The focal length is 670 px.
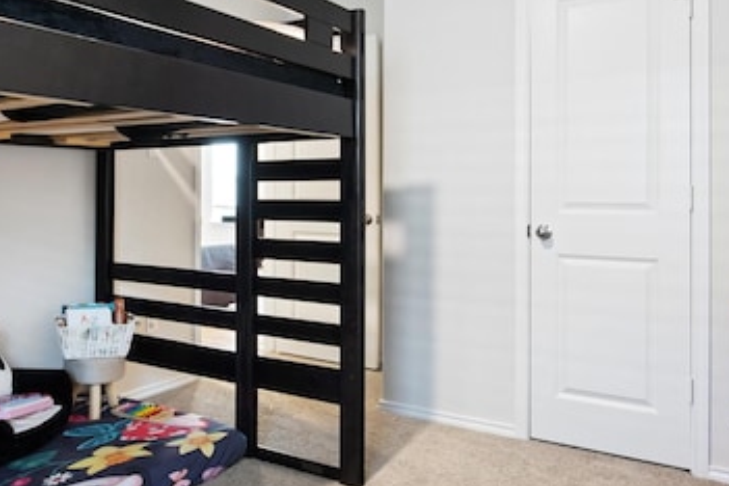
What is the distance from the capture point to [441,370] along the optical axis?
3.04 meters

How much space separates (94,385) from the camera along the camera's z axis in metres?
2.53

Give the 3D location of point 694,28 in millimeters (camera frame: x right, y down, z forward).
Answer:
(1166, -772, 2508)

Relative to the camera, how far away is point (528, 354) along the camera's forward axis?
285cm

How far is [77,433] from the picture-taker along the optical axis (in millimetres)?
2405

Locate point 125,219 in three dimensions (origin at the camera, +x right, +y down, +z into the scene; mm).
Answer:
(-1134, -114, 3078)

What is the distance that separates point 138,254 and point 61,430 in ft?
3.29

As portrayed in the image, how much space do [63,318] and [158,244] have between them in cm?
78

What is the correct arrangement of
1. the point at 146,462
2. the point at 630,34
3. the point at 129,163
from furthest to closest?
the point at 129,163 → the point at 630,34 → the point at 146,462

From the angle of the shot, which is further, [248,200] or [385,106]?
[385,106]

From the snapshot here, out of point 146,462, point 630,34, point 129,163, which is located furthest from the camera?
point 129,163

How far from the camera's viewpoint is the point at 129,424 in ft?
8.19

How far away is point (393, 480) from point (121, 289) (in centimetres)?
151

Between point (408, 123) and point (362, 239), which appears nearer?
point (362, 239)

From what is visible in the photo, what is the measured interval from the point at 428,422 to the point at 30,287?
181 cm

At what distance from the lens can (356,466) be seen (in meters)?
2.29

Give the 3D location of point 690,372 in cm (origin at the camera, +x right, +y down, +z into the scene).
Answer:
(116, 46, 259)

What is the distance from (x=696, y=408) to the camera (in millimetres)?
2573

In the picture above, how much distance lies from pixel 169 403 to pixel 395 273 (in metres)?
1.23

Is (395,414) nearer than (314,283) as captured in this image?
No

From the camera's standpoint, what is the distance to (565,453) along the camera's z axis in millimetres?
2723

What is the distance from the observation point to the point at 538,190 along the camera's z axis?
9.20 ft

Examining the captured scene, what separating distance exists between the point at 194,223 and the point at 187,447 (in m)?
1.41
